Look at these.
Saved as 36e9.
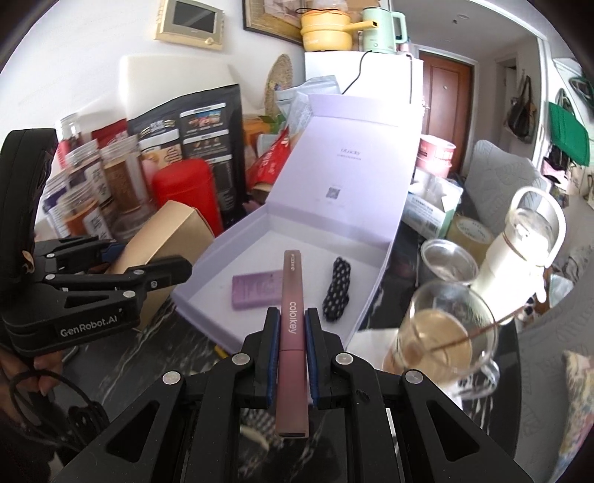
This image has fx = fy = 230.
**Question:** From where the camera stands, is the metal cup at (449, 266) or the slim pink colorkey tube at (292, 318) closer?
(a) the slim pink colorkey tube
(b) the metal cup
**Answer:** a

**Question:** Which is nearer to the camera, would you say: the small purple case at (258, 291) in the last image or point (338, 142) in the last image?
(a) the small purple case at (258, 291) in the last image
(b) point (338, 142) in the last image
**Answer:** a

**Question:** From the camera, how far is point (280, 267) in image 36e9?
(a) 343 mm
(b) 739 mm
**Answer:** a

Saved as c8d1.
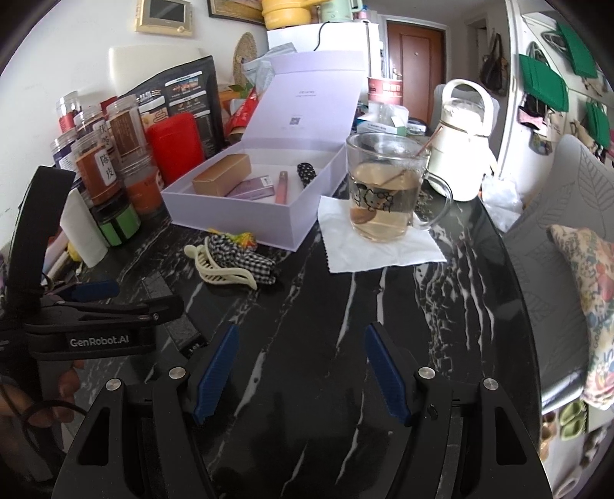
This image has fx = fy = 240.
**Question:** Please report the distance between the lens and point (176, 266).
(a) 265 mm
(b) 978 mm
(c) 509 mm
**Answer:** a

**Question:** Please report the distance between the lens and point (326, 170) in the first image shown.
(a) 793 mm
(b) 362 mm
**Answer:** b

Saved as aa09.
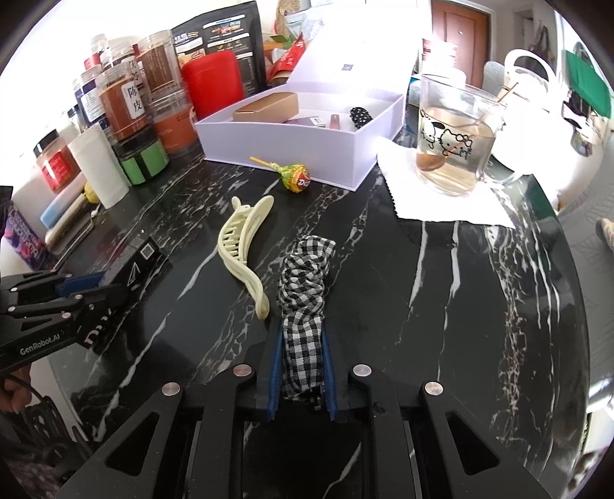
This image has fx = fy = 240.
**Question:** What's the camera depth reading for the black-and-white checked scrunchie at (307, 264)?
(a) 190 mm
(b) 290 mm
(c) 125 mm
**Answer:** c

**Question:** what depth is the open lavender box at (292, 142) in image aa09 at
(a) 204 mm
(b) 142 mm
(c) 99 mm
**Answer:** a

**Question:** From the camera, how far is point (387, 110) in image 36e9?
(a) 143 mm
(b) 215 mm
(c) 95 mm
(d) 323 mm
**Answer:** d

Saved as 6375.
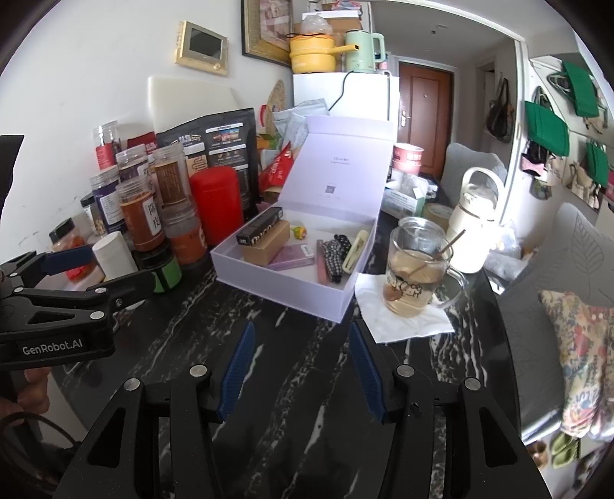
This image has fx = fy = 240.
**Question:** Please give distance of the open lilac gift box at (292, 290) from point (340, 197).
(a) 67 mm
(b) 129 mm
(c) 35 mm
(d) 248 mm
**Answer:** d

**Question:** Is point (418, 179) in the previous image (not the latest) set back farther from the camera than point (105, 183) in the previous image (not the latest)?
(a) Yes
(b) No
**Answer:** b

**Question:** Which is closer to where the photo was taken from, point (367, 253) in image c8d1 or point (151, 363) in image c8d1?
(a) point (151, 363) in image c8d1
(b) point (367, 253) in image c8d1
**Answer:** a

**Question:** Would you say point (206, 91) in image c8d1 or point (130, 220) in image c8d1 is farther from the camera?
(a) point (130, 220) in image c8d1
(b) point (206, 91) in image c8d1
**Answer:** b

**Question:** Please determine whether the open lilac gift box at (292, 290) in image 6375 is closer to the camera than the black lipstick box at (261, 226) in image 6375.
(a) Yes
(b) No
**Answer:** a

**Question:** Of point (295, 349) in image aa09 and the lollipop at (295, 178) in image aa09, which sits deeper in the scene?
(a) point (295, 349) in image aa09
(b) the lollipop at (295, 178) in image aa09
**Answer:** b

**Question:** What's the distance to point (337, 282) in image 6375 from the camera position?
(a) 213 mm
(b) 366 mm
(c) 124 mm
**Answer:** b

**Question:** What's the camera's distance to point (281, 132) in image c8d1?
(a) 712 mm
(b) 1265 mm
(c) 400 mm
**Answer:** c

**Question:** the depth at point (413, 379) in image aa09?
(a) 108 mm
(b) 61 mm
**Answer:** a

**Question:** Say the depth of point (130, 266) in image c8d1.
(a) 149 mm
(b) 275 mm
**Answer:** b

